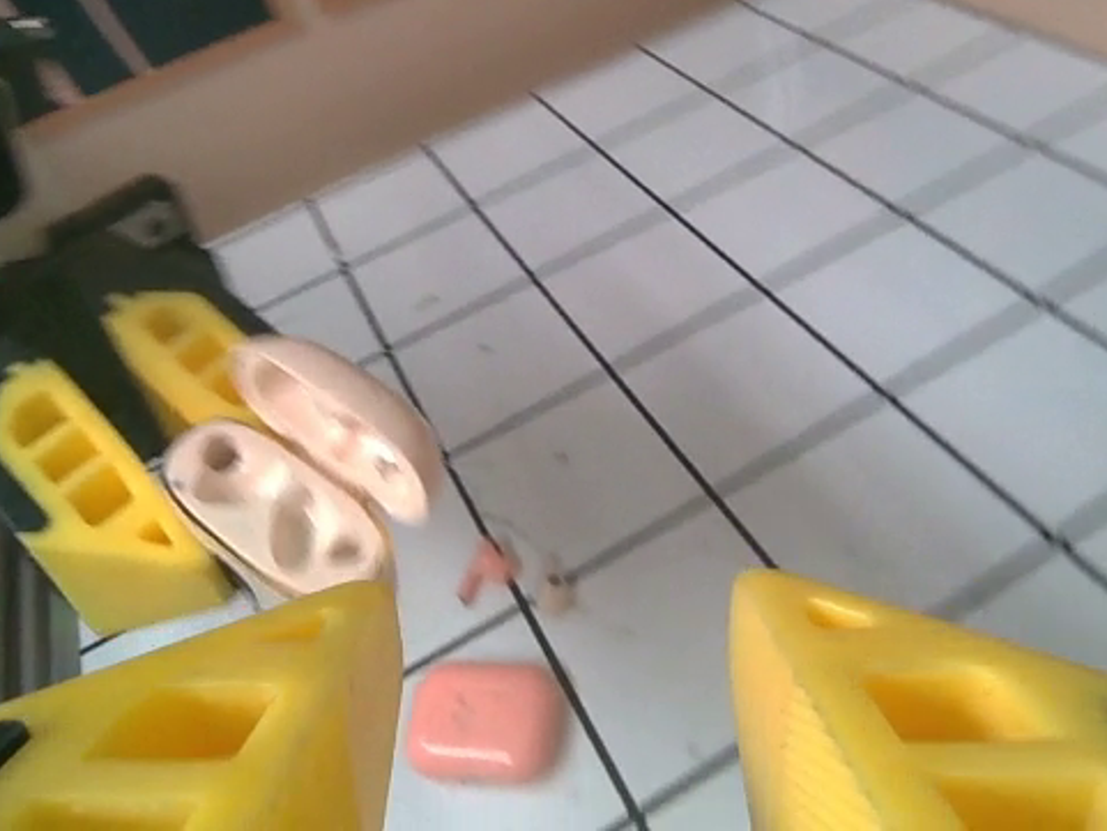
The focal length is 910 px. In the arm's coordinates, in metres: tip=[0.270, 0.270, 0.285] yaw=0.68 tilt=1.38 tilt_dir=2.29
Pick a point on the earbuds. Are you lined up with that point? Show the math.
Earbuds: pixel (507, 572)
Where the gripper would land if it went straight down: below the picture
Offset right in the picture ≈ -0.070 m
Offset up in the picture ≈ 0.194 m
Picture right, in the arm's axes = (cos(yaw), sin(yaw)) = (cos(0.68), sin(0.68)) = (0.778, 0.629)
Picture up, in the arm's axes = (-sin(yaw), cos(yaw)) = (-0.629, 0.778)
Move = offset right · picture right + offset up · picture up = -0.070 · (0.778, 0.629) + 0.194 · (-0.629, 0.778) = (-0.176, 0.107) m
New position = tip + move = (0.270, 0.270) + (-0.176, 0.107) = (0.094, 0.377) m
Distance to move = √((-0.176)² + 0.107²) = 0.206 m
Lined up (within 0.02 m)? 0.206 ≥ 0.02, so no
